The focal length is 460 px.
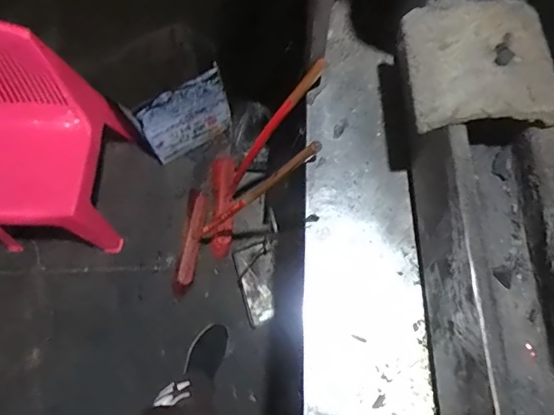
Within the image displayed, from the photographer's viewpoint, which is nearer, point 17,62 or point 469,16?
point 469,16

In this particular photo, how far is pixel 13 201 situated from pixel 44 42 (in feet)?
1.49

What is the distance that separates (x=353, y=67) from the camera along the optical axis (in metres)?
0.89

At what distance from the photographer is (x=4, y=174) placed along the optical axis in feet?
4.47

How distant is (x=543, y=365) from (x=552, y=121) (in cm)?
33.9

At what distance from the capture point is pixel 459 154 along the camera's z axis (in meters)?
0.63

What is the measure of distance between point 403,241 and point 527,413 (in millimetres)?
304

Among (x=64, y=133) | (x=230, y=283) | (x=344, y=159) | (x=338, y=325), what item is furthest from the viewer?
(x=230, y=283)

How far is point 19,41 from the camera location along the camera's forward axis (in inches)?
44.40

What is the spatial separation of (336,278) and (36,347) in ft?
4.01

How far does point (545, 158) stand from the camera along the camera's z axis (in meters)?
0.62

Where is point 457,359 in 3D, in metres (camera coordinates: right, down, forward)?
(0.249, 0.209, 0.630)

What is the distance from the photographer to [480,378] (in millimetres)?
565

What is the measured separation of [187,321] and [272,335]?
285mm

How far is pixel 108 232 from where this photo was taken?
151.2cm

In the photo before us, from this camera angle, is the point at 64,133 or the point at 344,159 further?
the point at 64,133

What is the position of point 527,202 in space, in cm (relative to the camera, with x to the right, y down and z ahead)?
(36.5, -0.7, 65.6)

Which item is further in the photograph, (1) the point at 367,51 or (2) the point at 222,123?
(2) the point at 222,123

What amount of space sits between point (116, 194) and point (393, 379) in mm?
1119

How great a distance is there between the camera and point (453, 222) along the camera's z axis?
629 mm

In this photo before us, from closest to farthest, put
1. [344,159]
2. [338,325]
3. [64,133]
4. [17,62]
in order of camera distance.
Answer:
[338,325] → [344,159] → [17,62] → [64,133]

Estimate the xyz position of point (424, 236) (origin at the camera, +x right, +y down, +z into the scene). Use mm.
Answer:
(241, 47, 739)

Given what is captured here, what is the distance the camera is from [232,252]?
4.940 ft
